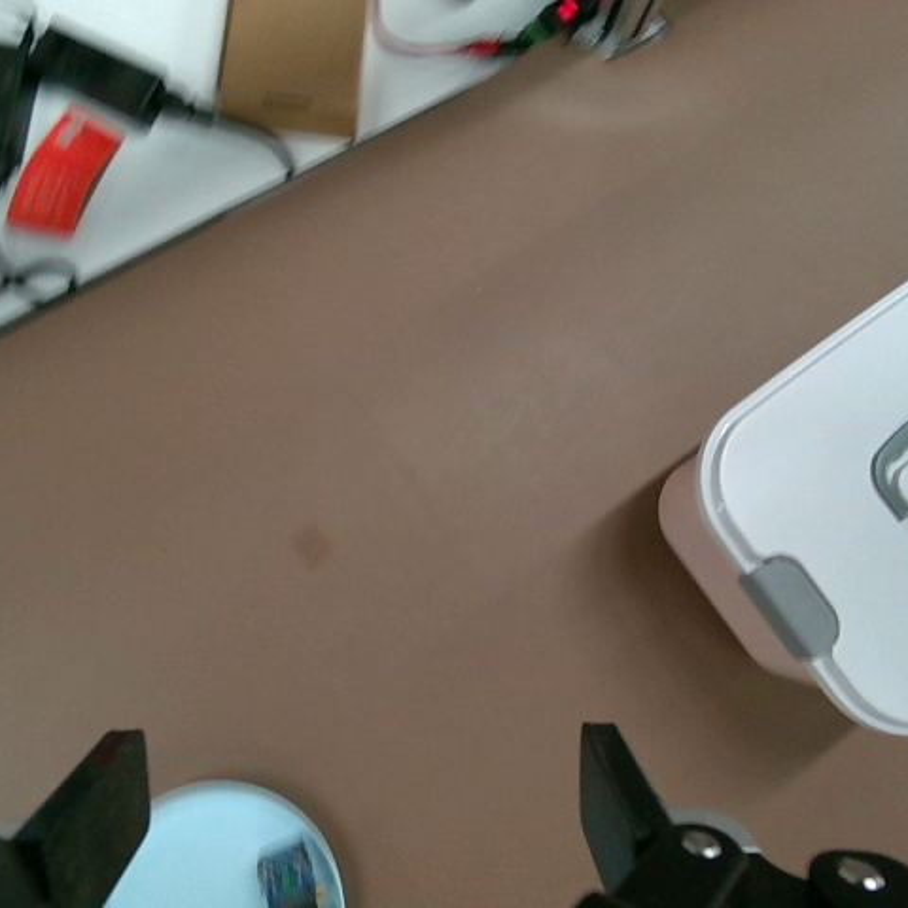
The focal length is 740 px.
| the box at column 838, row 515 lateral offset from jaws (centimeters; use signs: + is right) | +29 |
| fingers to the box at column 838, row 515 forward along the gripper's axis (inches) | 12 |
